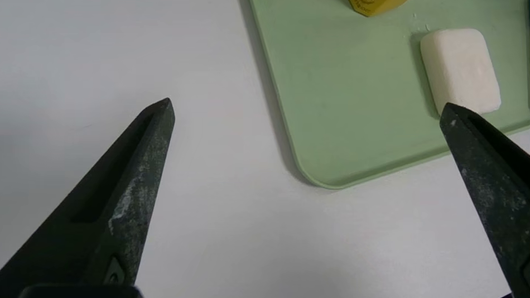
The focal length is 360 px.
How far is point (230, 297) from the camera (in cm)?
26.4
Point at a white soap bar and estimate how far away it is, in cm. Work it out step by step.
Pixel: (453, 48)
Edges: (429, 80), (491, 63)
Size in the image = √((491 − 429)² + (80 − 63)²) = 64 px
Real size ≈ 6.3 cm
Distance = focal length × real size / size in the image = 360 × 6.3 / 64 = 35.4 cm
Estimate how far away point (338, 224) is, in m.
0.298
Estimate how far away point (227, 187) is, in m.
0.279
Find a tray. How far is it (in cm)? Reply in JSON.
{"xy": [359, 112], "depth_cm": 32.2}
